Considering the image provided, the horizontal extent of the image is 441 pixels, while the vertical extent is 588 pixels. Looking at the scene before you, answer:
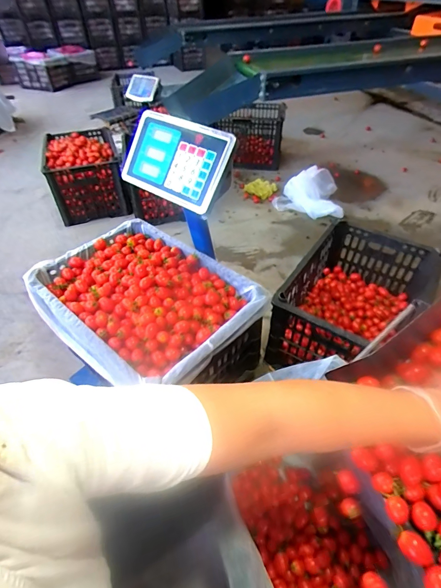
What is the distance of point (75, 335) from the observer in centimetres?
64.6

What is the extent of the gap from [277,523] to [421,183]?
195.2cm

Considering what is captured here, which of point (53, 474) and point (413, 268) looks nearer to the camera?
point (53, 474)

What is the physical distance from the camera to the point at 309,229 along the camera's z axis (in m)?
1.50

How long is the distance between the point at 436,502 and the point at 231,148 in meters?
0.60

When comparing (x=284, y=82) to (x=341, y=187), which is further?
(x=341, y=187)

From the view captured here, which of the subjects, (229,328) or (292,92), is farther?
(292,92)

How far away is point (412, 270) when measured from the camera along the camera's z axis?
1018mm

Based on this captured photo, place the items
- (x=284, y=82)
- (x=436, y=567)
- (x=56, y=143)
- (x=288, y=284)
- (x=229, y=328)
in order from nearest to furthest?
(x=436, y=567) < (x=229, y=328) < (x=288, y=284) < (x=284, y=82) < (x=56, y=143)

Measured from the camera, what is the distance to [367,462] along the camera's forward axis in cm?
43.6

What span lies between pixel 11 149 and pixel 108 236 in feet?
6.45

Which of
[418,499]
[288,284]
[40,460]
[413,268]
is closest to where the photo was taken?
[40,460]

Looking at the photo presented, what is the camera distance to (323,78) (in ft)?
4.47

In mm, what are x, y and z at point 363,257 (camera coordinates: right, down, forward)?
(492, -127, 1098)

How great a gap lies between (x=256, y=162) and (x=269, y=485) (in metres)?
1.85

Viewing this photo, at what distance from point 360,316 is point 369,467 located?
2.094 ft

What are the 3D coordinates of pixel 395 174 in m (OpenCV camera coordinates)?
(1.068, -0.732, 1.952)

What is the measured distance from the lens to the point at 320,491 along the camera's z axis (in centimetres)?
70.2

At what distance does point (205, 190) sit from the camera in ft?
1.94

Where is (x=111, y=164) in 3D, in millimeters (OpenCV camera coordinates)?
(-497, -594, 1462)

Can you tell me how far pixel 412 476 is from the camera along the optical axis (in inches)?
15.54

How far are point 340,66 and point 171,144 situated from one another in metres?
1.10

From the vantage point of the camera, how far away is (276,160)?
2.10 m
